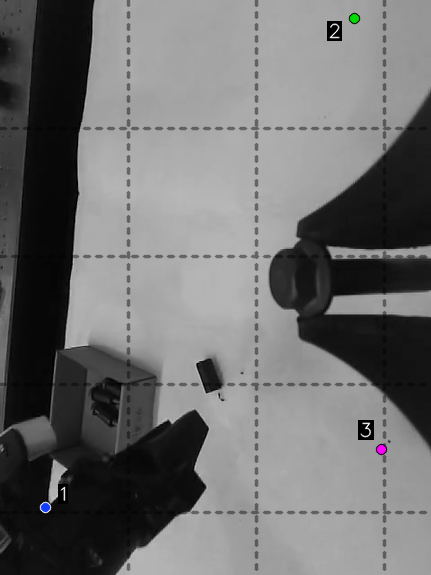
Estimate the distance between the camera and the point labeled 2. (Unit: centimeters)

38.0 cm

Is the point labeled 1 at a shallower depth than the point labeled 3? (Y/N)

Y

